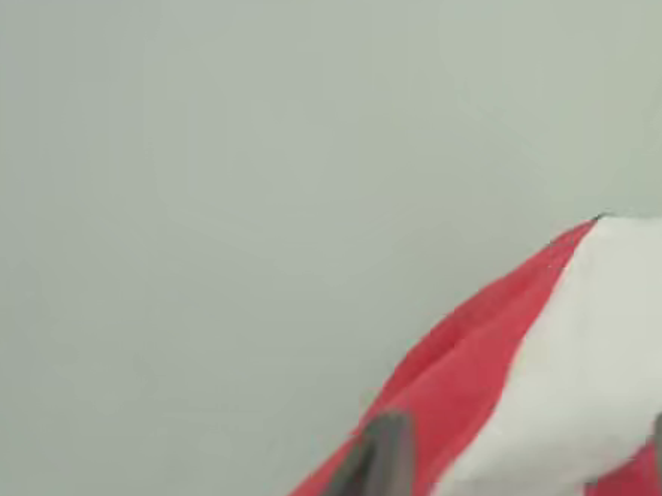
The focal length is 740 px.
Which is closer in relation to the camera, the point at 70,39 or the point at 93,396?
the point at 70,39

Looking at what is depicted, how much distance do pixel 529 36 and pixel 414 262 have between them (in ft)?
0.702

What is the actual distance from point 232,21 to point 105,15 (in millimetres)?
71

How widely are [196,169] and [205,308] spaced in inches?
4.19

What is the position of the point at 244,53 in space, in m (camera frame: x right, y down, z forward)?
(-0.049, -0.120, 0.501)

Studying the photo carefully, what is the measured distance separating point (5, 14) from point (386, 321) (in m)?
0.360

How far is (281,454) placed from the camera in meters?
0.675

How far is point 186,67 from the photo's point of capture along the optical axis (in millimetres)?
488

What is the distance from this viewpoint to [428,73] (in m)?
0.573

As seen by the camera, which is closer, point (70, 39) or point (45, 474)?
point (70, 39)

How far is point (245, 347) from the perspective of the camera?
0.602m

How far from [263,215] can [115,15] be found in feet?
0.523

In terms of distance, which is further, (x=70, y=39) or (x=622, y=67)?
(x=622, y=67)

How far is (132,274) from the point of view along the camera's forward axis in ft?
1.734

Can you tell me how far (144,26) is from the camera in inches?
18.36

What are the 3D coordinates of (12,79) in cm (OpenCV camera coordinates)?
(-15.9, -8.6, 44.8)

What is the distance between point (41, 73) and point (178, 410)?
26.1 cm

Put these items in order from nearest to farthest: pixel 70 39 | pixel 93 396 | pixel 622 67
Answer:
pixel 70 39
pixel 93 396
pixel 622 67

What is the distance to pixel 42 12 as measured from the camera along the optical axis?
0.440 metres

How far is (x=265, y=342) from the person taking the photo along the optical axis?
2.000ft

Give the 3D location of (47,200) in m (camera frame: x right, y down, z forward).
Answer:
(-0.156, -0.025, 0.482)

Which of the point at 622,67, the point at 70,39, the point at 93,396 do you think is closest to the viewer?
the point at 70,39

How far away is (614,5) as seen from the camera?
24.89 inches
